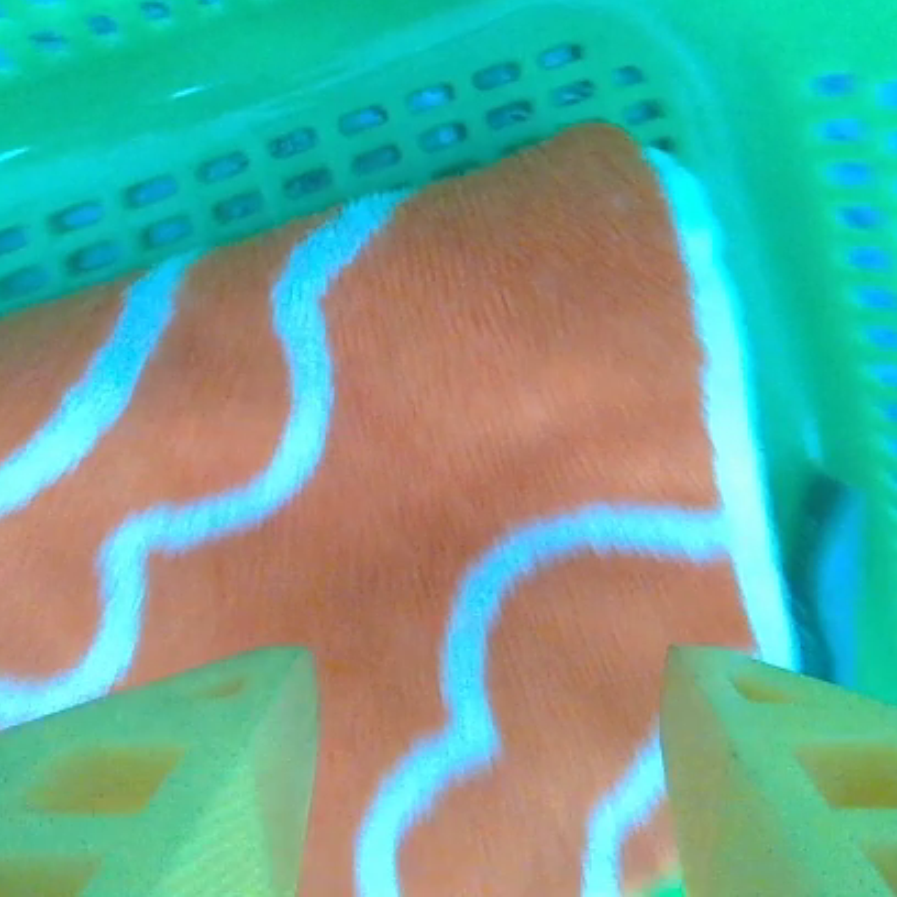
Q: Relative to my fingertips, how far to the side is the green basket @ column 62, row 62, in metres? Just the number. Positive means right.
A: -0.062
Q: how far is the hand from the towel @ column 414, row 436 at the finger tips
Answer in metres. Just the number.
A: 0.042
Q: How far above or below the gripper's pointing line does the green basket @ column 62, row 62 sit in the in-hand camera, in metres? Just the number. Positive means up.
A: 0.058
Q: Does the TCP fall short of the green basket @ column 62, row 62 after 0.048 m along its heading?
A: yes
